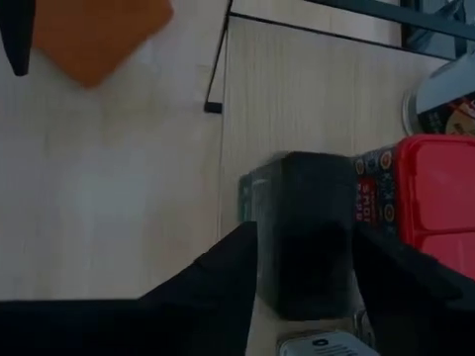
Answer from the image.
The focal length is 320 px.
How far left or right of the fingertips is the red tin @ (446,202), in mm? It's 64 mm to the right.
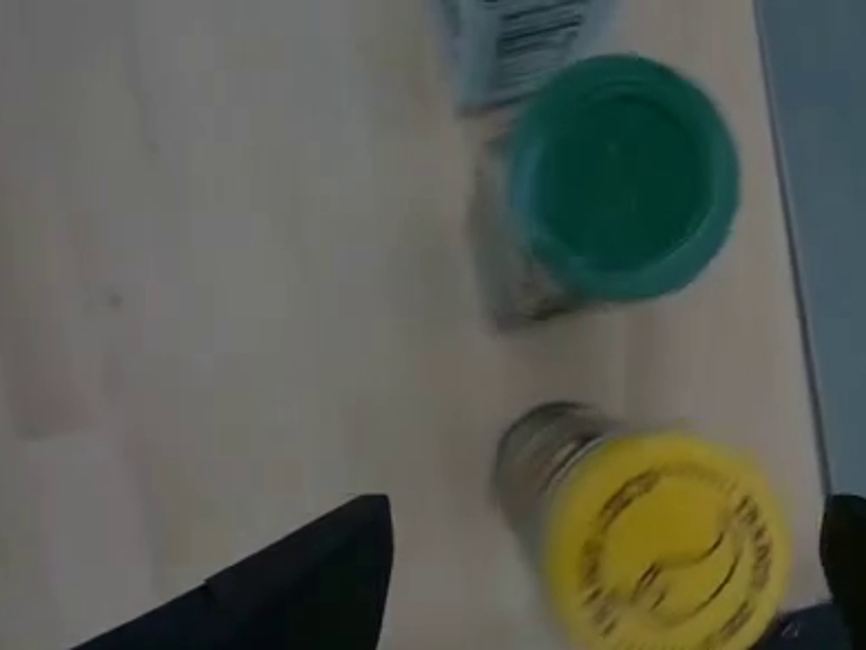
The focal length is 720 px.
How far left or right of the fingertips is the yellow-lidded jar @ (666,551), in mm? It's 14 mm to the right.
